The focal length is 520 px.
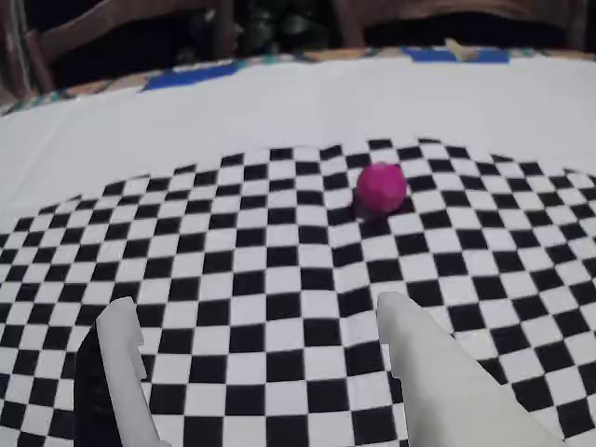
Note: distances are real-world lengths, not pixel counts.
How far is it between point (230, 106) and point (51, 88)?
0.38 m

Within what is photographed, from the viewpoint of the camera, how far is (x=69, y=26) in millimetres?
652

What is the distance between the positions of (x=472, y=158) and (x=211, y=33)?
726 mm

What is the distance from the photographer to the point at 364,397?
23.0 cm

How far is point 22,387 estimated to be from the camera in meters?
0.23

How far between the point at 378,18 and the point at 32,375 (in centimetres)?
58.7

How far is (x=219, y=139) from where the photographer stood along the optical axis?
1.425ft

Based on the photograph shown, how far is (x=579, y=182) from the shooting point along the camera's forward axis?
365 millimetres

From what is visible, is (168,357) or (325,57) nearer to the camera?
(168,357)

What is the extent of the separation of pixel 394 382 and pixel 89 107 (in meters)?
0.48

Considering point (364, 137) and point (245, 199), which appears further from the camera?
point (364, 137)

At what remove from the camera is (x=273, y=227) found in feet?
1.09

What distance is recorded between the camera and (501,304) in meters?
0.27

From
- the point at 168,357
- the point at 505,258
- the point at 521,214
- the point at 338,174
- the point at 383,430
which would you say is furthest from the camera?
the point at 338,174

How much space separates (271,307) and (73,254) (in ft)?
0.52

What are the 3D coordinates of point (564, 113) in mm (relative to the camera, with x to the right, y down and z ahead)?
(233, -109, 458)

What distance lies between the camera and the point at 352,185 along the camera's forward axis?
37.0 centimetres

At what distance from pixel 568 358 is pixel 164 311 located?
228 mm

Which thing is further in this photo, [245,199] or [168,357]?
[245,199]

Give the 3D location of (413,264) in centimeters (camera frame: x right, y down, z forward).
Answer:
(4.6, 2.6, 29.9)

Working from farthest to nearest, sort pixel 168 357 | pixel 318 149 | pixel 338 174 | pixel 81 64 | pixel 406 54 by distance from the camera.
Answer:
pixel 81 64
pixel 406 54
pixel 318 149
pixel 338 174
pixel 168 357

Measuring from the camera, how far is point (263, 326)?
0.27 metres

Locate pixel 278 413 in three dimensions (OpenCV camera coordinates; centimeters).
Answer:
(-2.6, 9.0, 22.4)
